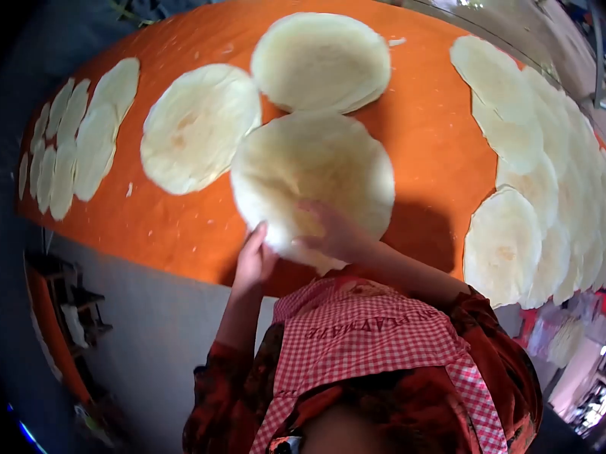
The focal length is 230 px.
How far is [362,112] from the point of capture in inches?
20.42

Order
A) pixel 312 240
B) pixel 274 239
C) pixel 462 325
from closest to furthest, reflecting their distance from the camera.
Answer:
pixel 462 325 → pixel 312 240 → pixel 274 239

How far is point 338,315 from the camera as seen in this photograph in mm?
306

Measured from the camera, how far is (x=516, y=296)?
52.1cm

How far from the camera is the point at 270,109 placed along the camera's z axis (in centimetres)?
51.9

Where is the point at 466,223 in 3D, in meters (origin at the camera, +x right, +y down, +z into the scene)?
(0.455, -0.012, 0.532)

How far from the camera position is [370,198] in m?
0.530

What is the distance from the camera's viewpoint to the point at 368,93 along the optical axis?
49.8 cm

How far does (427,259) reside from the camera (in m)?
0.537

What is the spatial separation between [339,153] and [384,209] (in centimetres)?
17.2

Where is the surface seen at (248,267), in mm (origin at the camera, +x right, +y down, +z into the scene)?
(-95, 70, 390)

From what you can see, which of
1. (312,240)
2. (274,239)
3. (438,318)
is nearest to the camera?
(438,318)

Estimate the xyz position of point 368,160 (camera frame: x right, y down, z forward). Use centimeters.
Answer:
(15.3, -15.8, 52.2)

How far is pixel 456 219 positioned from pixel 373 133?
32.1 centimetres

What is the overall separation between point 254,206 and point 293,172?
16.3 cm

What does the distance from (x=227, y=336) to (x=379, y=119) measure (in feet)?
1.931

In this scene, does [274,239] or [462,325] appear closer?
[462,325]

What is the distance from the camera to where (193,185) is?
0.543 metres

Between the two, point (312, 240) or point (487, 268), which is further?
point (487, 268)

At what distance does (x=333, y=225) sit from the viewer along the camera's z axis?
360mm

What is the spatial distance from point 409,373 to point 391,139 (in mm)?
521

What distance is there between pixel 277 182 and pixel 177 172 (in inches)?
11.65

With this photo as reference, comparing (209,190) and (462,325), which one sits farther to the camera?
(209,190)
